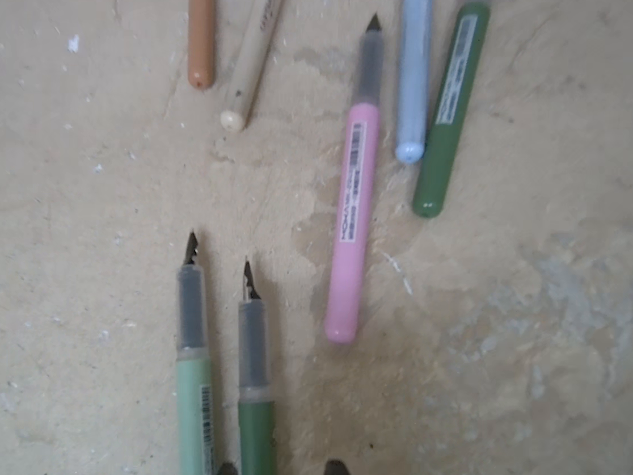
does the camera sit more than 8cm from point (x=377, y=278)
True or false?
true
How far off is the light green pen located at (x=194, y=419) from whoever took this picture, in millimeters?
114
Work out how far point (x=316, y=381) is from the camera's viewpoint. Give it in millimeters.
126
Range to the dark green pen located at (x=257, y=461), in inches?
4.4
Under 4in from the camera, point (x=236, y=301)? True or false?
false
